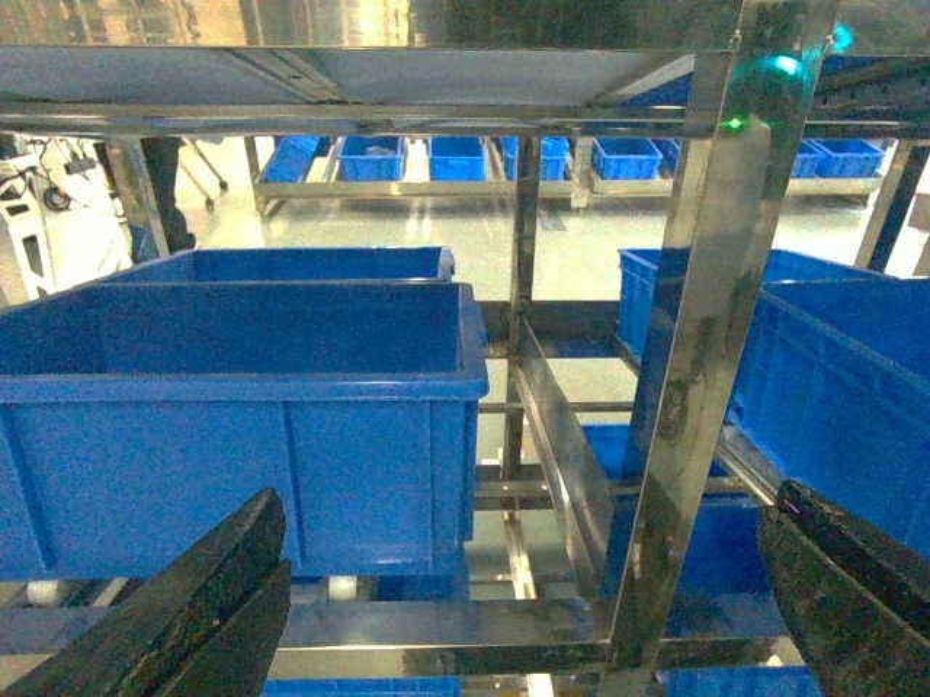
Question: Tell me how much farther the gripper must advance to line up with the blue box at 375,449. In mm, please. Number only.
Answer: 244

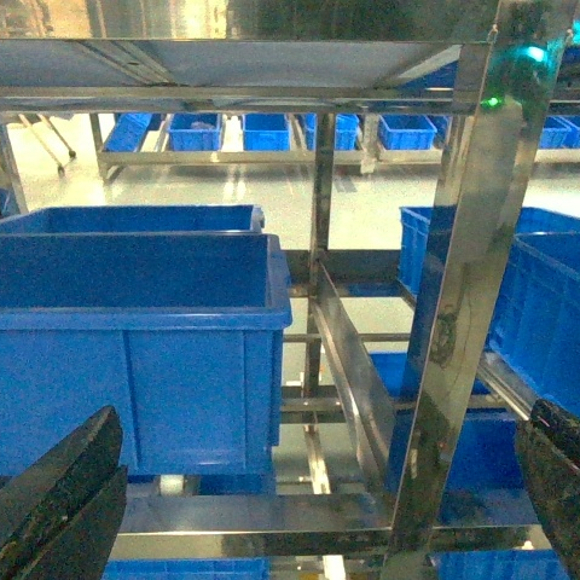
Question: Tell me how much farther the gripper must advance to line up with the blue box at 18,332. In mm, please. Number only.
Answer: 249

